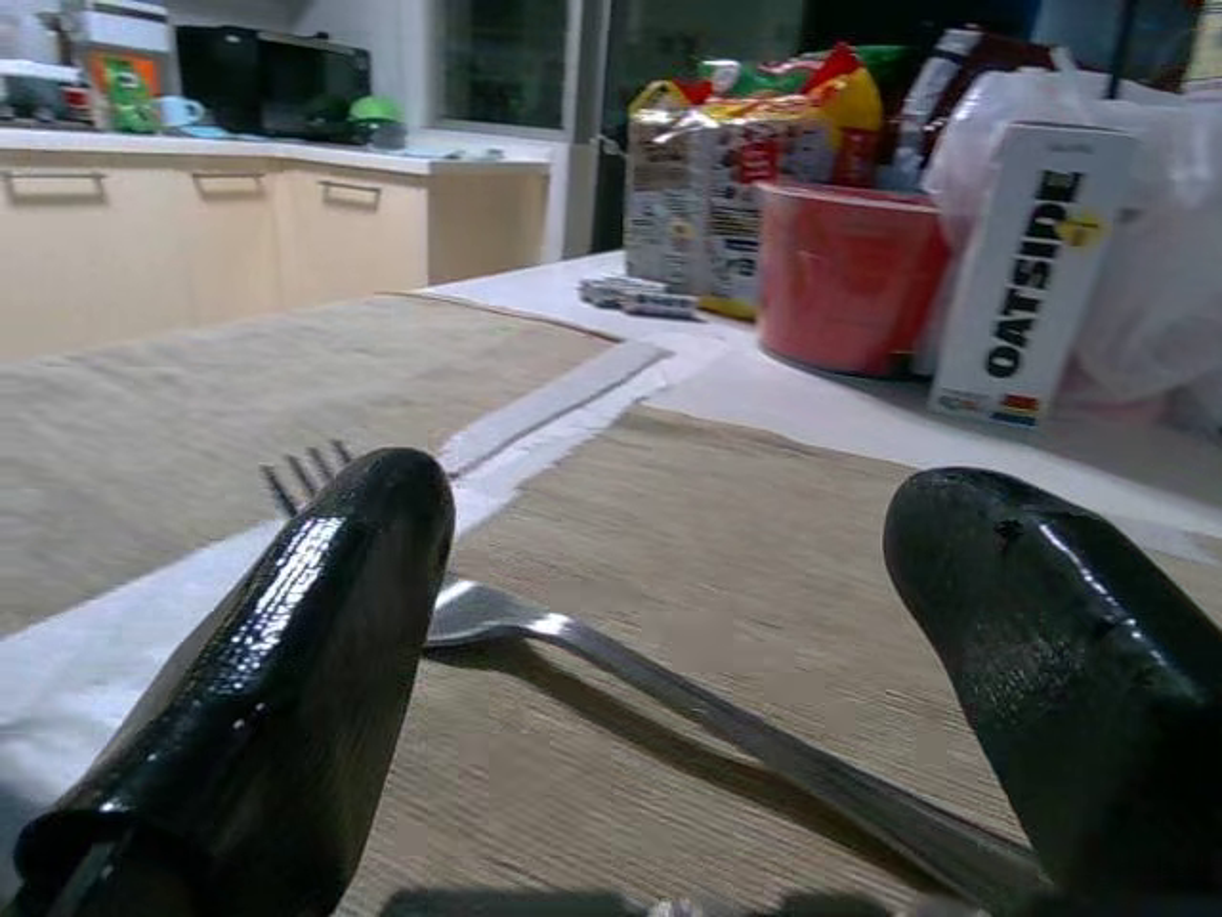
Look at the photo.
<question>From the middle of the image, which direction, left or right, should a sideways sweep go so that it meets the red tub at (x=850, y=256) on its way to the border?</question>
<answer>right</answer>
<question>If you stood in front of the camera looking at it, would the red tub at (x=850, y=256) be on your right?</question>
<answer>no</answer>
